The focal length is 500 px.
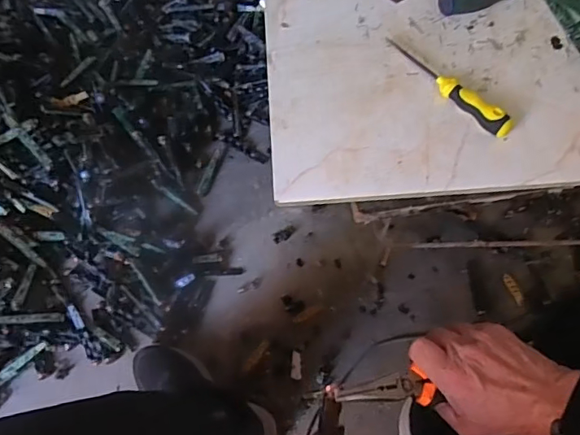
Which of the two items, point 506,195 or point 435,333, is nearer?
point 435,333

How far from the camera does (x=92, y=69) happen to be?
97.5 cm

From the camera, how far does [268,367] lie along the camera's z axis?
82.0cm

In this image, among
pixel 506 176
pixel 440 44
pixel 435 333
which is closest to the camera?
pixel 435 333

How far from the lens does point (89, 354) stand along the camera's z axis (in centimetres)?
82.6

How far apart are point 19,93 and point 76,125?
9.4 centimetres

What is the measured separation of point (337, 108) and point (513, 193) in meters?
0.188

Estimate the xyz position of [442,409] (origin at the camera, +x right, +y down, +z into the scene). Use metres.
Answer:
(0.127, 0.160, 0.400)

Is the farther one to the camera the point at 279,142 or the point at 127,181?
the point at 127,181

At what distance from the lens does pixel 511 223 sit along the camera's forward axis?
2.948 ft

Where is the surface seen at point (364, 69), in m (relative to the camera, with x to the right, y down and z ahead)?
(0.076, -0.149, 0.522)

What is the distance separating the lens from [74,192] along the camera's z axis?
0.914m

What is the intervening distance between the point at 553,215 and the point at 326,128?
58.1cm

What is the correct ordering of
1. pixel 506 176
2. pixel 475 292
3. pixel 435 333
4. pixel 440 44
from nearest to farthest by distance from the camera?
pixel 435 333 < pixel 506 176 < pixel 440 44 < pixel 475 292

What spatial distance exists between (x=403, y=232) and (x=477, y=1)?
47.2 cm

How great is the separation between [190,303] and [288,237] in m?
0.210

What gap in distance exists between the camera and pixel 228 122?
100.3 centimetres

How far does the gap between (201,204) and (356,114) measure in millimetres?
499

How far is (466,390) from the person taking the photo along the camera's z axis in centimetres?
37.4

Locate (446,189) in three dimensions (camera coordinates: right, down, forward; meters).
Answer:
(0.145, -0.025, 0.462)

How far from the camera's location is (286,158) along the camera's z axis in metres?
0.478

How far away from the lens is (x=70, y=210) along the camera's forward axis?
907 mm

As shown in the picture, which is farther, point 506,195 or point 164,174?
point 164,174
